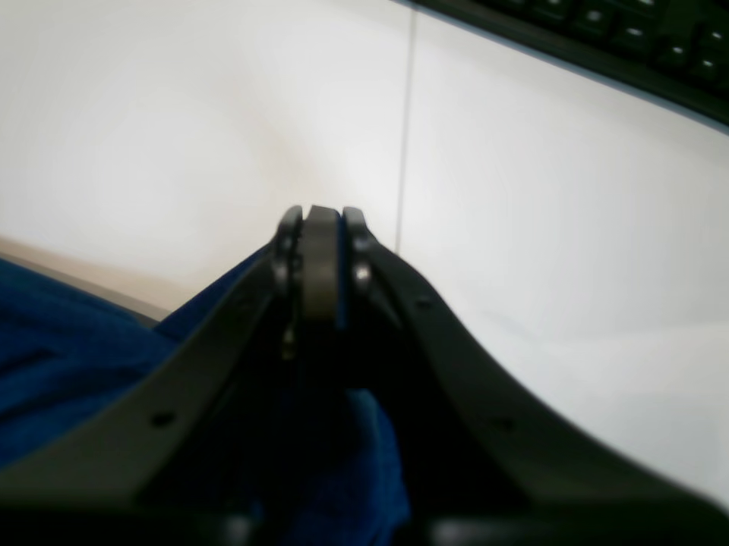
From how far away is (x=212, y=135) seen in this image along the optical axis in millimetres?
245

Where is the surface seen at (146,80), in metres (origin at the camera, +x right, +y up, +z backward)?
(-0.134, 0.119, -0.245)

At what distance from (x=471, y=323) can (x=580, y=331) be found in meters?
0.06

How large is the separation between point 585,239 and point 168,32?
28.4 cm

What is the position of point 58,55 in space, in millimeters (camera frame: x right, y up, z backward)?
(-191, 136, -243)

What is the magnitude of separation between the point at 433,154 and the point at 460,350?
202mm

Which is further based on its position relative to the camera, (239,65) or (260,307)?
(239,65)

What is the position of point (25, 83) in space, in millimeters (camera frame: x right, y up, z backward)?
(-210, 118, -240)

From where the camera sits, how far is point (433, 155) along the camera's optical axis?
254 mm

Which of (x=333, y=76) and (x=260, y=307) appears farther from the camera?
(x=333, y=76)

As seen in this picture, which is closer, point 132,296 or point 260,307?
point 260,307

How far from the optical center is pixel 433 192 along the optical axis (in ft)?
0.82

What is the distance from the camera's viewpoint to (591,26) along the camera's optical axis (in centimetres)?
25.3

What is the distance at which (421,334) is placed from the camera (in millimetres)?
75

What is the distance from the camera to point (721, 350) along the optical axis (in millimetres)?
259

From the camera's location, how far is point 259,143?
0.25 m

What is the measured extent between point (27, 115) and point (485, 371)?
1.000ft

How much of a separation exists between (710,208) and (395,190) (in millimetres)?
191

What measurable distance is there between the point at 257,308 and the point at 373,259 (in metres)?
0.03

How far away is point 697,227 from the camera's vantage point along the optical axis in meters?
0.26

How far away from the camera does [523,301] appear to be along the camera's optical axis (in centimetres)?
25.0
